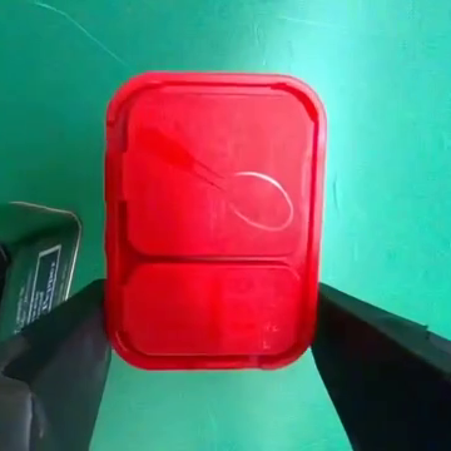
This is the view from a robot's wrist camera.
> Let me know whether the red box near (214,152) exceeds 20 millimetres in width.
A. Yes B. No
A. Yes
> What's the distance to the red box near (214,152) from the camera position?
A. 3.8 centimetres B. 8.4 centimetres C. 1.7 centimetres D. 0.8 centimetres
B. 8.4 centimetres
